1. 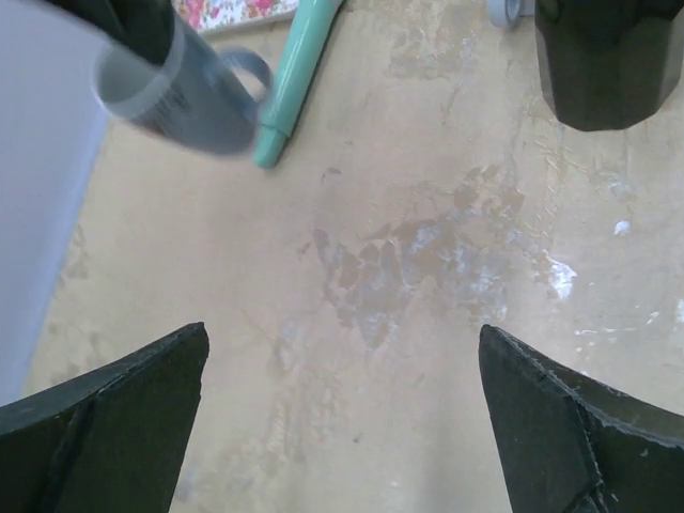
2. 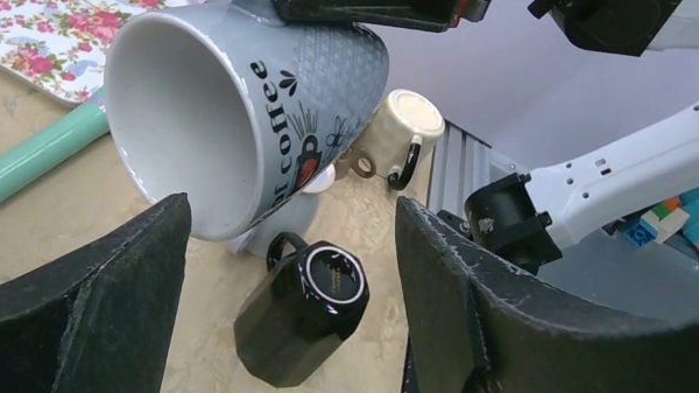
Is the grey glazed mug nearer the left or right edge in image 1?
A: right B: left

B

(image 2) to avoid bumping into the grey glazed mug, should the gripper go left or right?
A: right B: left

A

